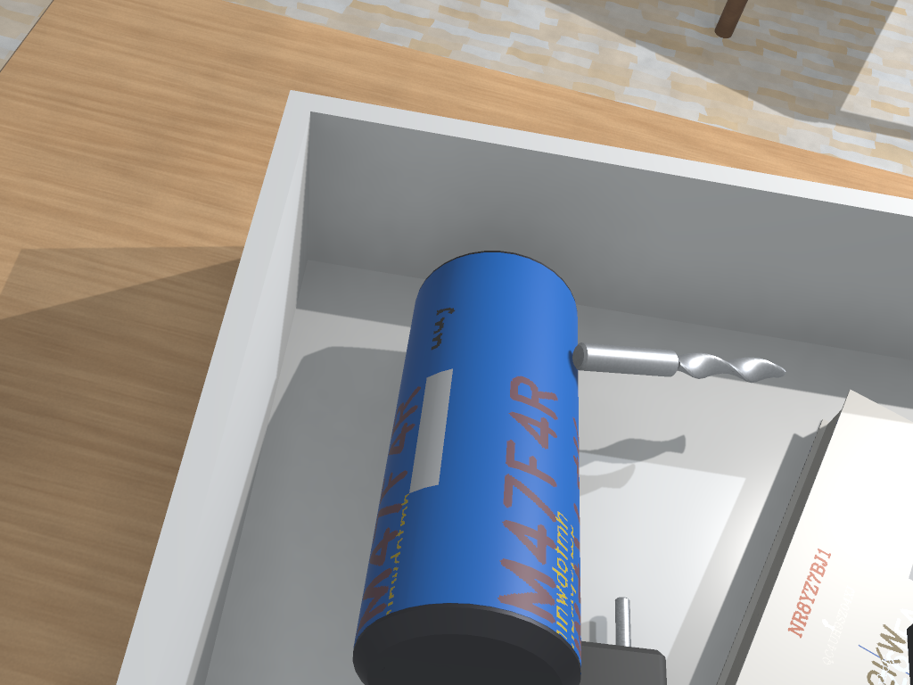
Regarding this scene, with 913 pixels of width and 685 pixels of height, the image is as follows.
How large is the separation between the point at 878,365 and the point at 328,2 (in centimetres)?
122.1

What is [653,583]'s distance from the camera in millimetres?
302

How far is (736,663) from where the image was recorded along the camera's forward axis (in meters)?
0.286

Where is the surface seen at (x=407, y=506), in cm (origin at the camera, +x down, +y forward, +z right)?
(3.9, 23.5, -1.2)

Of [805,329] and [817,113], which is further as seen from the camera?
[817,113]

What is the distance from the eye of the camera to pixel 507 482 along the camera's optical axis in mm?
234

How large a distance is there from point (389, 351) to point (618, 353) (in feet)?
0.285

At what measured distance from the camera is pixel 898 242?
1.031 feet

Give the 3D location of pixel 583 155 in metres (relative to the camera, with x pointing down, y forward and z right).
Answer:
(-0.057, 0.299, 0.039)

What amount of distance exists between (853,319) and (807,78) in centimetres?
125.5

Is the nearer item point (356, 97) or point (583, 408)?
point (583, 408)

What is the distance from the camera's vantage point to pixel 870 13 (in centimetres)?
159.1

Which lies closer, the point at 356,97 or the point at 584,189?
the point at 584,189

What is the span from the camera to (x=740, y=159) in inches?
16.47

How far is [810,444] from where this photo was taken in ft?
1.110

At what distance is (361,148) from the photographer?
0.304 metres

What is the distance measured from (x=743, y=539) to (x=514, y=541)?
0.123 m
